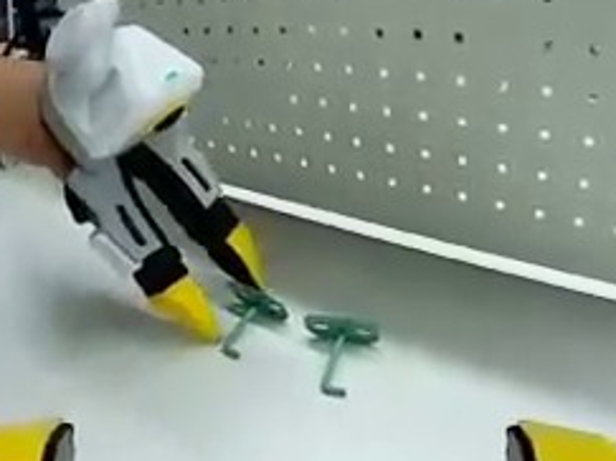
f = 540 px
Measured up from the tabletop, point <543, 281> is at zero inches.
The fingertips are five inches off the tabletop.
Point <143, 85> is six inches above the tabletop.
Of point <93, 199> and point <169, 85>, point <93, 199> is lower.
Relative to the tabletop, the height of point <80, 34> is eight inches.
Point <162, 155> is four inches above the tabletop.
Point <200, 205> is three inches above the tabletop.
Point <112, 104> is six inches above the tabletop.
